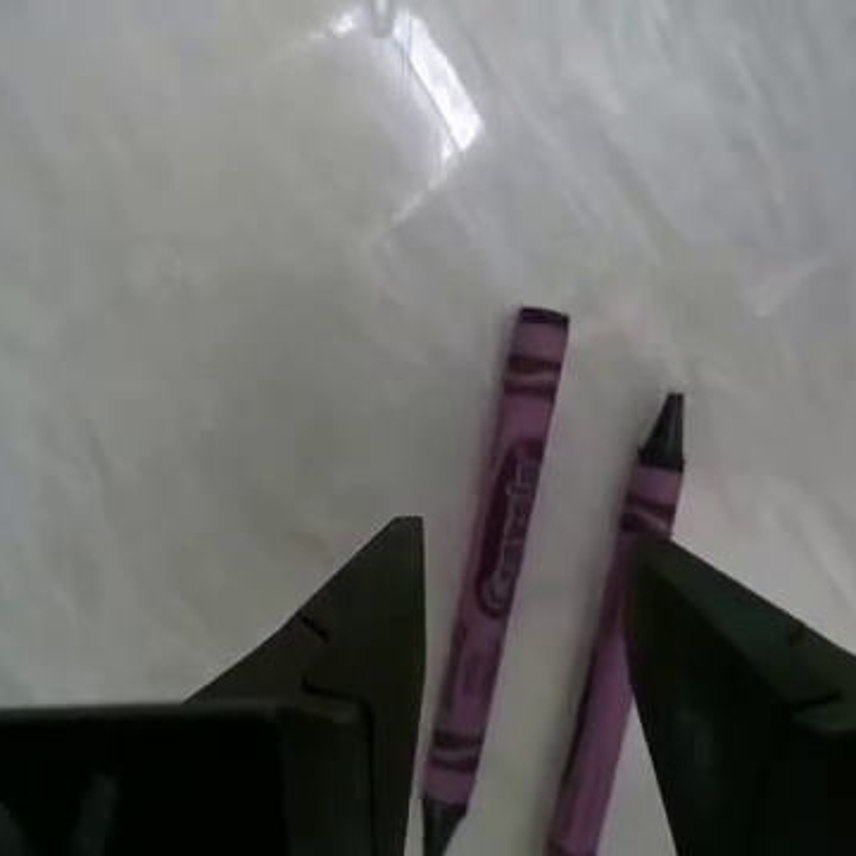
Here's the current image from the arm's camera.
how do i move the hand so it points straight at the purple crayon seen at (x=538, y=336), left/right and up/down
(in cm) Answer in a sentence.
Answer: The in-plane displacement between the gripper axis and the purple crayon seen at (x=538, y=336) amounts to 0.2 cm to the right and 2.9 cm up.
how far is the purple crayon seen at (x=538, y=336) in front of gripper along the direction its pointing
(in cm) Answer in a sentence.
Answer: The gripper's remaining advance to be level with the purple crayon seen at (x=538, y=336) is 1.6 cm.
